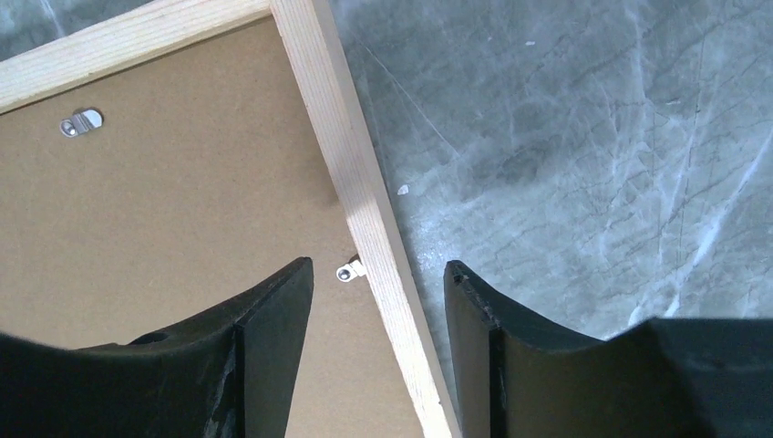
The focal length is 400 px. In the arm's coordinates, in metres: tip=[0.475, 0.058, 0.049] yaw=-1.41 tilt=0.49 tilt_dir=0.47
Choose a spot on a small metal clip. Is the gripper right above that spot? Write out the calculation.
Small metal clip: pixel (84, 120)
Going straight down, the gripper lands at: (387, 244)
Offset right in the picture ~ -0.132 m
Offset up in the picture ~ 0.048 m
Picture right, in the arm's axes = (cos(yaw), sin(yaw)) = (cos(-1.41), sin(-1.41)) = (0.160, -0.987)
Picture up, in the arm's axes = (-sin(yaw), cos(yaw)) = (0.987, 0.160)
Move = offset right * picture right + offset up * picture up = -0.132 * (0.160, -0.987) + 0.048 * (0.987, 0.160) = (0.026, 0.138) m
Target = tip + move = (0.475, 0.058) + (0.026, 0.138) = (0.501, 0.196) m
Length of the move = sqrt(0.026**2 + 0.138**2) = 0.140 m
Lined up (within 0.02 m)? 0.140 >= 0.02, so no
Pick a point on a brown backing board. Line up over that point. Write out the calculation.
Brown backing board: pixel (162, 207)
Going straight down, the gripper lands at: (387, 244)
Offset right in the picture ~ -0.107 m
Offset up in the picture ~ 0.008 m
Picture right, in the arm's axes = (cos(yaw), sin(yaw)) = (cos(-1.41), sin(-1.41)) = (0.160, -0.987)
Picture up, in the arm's axes = (-sin(yaw), cos(yaw)) = (0.987, 0.160)
Move = offset right * picture right + offset up * picture up = -0.107 * (0.160, -0.987) + 0.008 * (0.987, 0.160) = (-0.009, 0.107) m
Target = tip + move = (0.475, 0.058) + (-0.009, 0.107) = (0.466, 0.165) m
Length of the move = sqrt((-0.009)**2 + 0.107**2) = 0.107 m
Already lined up (within 0.02 m)? 0.107 >= 0.02, so no
